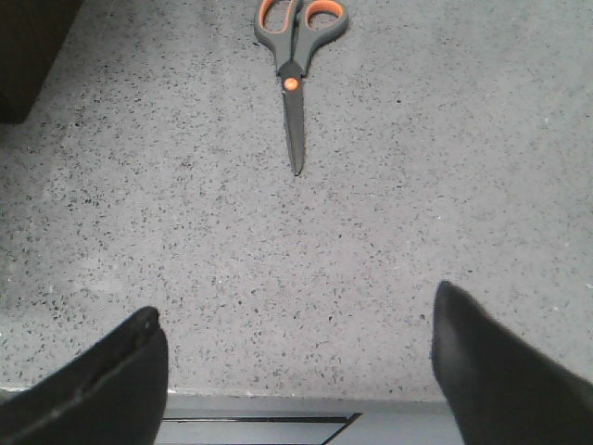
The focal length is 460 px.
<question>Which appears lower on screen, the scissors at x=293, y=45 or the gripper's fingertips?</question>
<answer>The gripper's fingertips.</answer>
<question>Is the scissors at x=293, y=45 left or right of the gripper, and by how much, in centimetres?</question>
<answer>Left by 0.6 cm.</answer>
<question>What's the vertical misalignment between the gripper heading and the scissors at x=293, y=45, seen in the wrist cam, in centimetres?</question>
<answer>Up by 6.7 cm.</answer>
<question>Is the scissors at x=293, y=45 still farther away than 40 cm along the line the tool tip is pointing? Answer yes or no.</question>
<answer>No.</answer>
